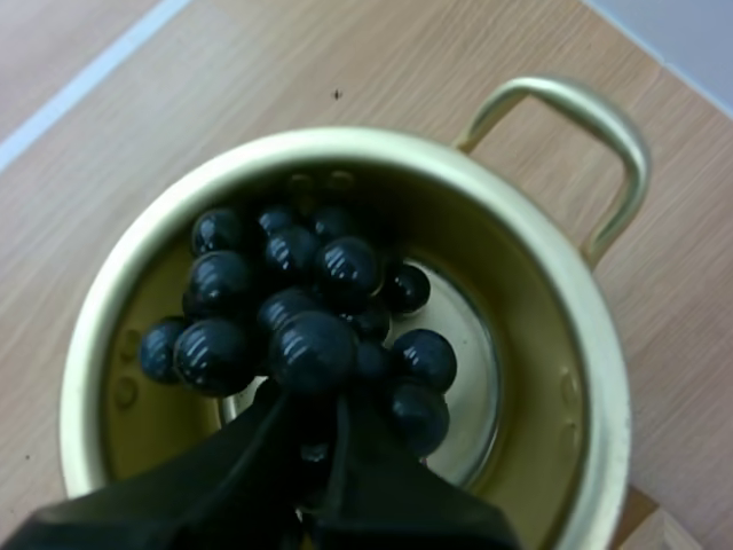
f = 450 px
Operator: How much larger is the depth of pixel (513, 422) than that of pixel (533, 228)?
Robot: 0.048 m
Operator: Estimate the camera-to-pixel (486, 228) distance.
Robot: 0.138 m
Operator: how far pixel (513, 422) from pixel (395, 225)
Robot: 0.090 m
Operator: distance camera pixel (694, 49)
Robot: 0.192 m
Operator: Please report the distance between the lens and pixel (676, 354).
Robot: 0.185 m
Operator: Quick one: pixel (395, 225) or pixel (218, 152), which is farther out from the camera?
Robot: Pixel (218, 152)
